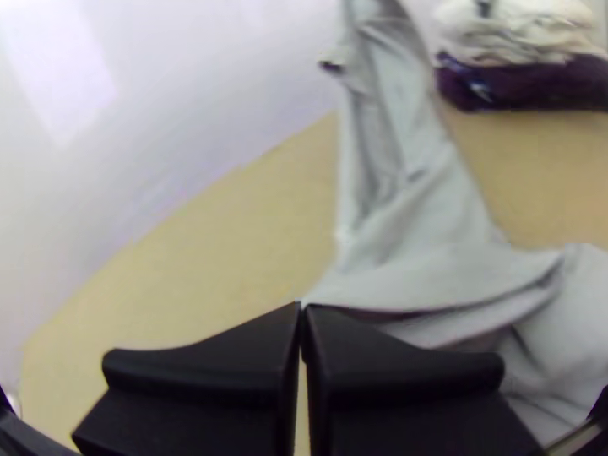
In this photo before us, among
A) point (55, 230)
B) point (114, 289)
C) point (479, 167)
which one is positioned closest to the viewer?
point (479, 167)

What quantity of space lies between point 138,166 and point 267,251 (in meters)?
0.35

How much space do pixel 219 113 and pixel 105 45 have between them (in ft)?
0.86

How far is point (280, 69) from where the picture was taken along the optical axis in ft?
1.72

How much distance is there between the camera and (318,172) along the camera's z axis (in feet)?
1.19

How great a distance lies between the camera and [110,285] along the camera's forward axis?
34.1 cm

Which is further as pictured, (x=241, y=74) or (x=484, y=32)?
(x=241, y=74)

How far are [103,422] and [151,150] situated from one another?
528 millimetres

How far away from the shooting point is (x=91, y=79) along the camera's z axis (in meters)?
0.35

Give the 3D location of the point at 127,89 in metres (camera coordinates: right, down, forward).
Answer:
(-0.302, -0.240, 0.394)

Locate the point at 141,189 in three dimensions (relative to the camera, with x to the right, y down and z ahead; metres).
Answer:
(-0.304, -0.073, 0.483)

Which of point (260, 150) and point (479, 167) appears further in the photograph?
point (260, 150)

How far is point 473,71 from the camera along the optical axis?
0.33m

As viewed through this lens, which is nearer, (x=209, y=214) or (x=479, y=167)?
(x=479, y=167)

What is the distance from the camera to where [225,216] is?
1.177 ft

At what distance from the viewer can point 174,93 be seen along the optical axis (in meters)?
0.44

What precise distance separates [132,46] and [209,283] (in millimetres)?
425

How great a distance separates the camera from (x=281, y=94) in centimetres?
55.1

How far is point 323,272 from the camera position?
0.24m

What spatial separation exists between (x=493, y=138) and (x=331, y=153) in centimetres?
22.3

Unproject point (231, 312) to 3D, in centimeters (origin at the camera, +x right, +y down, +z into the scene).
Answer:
(-6.3, 7.4, 24.3)

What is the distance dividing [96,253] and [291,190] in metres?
0.43

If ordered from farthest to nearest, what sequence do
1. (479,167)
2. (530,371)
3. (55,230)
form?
(55,230) > (479,167) > (530,371)
